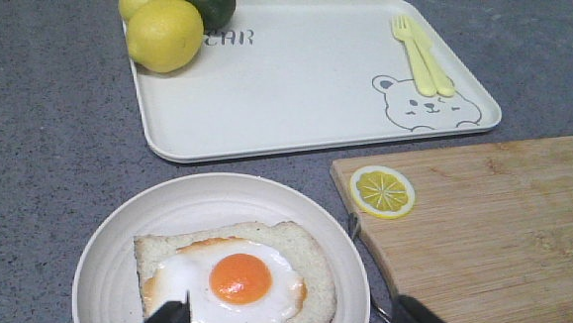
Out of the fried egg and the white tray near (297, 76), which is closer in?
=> The fried egg is the nearer one.
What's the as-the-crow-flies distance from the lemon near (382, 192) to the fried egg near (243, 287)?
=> Close to 16.0 centimeters.
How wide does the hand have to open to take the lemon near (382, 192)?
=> Looks like 5.8 centimeters.
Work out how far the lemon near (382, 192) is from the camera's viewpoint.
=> It's about 41.9 centimeters away.
